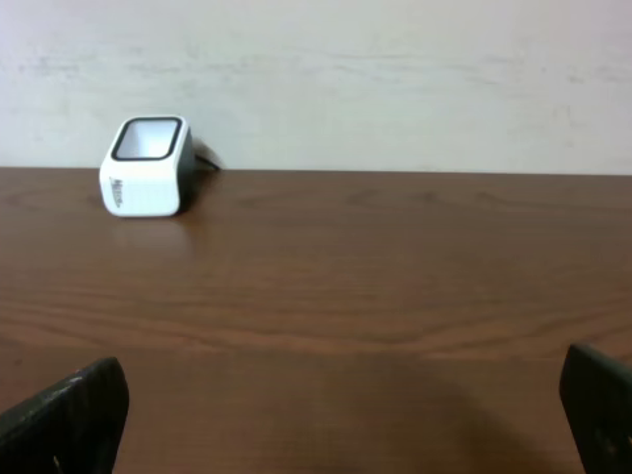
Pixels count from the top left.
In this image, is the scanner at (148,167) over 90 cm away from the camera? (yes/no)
no
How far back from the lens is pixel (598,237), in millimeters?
~434 mm
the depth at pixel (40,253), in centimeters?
~44.8 cm
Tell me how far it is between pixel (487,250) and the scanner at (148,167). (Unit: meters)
~0.373 m
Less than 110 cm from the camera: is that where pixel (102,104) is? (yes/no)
yes
